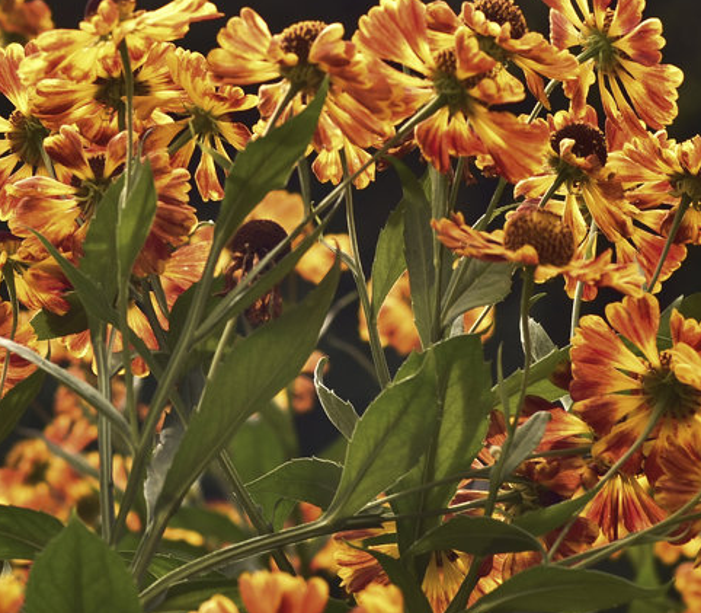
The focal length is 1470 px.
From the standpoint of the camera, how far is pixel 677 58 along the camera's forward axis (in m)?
7.72

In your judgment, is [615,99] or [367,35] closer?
[367,35]

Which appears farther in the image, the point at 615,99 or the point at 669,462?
the point at 615,99

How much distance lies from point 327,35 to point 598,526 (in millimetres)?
240

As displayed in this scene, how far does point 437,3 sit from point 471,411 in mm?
165

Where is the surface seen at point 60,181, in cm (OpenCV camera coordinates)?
(-12, -5, 59)

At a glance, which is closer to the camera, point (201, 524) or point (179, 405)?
point (179, 405)

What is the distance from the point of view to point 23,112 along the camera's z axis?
24.2 inches

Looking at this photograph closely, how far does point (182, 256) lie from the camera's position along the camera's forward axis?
0.63m

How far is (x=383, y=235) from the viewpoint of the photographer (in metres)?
0.66

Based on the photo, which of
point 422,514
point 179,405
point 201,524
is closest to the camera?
point 422,514

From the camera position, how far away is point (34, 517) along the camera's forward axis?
1.80ft

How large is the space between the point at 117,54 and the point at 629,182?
0.77 feet

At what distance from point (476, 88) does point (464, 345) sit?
98mm

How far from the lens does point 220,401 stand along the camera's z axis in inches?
20.4

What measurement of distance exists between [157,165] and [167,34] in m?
0.05

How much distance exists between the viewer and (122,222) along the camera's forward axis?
0.52m

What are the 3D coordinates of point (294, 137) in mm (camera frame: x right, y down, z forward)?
(-20, -59, 512)

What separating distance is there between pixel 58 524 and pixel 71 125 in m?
0.15

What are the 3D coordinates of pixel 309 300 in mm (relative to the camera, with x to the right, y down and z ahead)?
(-15, -2, 527)

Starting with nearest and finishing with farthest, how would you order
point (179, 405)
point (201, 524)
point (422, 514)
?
point (422, 514), point (179, 405), point (201, 524)

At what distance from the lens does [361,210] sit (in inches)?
209

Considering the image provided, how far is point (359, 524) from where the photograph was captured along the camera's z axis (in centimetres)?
54
